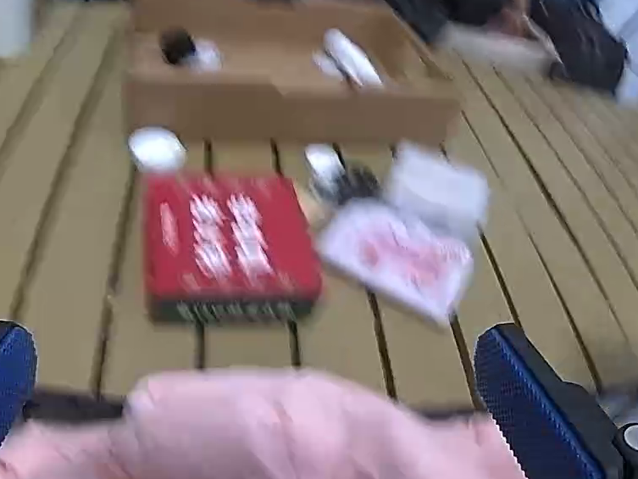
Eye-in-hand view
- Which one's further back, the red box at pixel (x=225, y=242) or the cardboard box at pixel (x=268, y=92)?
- the cardboard box
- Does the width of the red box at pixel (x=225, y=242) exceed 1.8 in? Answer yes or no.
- yes
